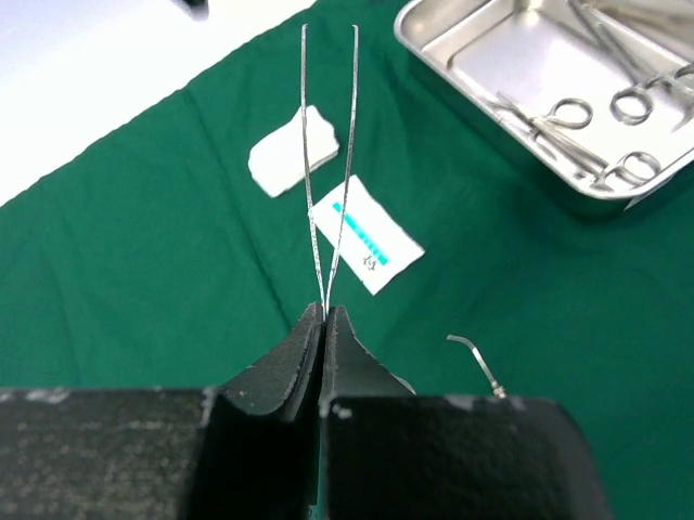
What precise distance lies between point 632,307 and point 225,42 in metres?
0.468

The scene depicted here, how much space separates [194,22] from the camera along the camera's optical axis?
47.1 centimetres

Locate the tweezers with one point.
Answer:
(326, 294)

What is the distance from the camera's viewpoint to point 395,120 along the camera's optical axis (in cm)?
36.1

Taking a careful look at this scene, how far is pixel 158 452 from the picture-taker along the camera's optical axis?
30 millimetres

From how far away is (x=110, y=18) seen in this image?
435 millimetres

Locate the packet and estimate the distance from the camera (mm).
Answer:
[369, 237], 325 mm

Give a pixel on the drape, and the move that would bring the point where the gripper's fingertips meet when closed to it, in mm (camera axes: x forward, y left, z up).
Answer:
(141, 282), offset (221, 172, 2)

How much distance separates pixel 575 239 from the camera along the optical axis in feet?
0.926

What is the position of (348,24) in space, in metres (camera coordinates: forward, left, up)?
(0.421, -0.004, 0.239)

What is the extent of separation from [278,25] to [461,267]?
33.7cm

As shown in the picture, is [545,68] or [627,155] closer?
[627,155]

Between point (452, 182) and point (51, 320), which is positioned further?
point (51, 320)

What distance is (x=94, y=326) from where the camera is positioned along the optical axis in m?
0.366

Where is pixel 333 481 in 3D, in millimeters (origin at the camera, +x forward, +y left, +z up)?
(29, 1, -15)

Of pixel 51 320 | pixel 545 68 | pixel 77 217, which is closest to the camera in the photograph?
pixel 545 68

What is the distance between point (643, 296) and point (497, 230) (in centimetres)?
9.7

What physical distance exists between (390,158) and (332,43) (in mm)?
157

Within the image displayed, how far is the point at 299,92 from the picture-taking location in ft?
1.328

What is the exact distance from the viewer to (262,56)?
43.9 cm
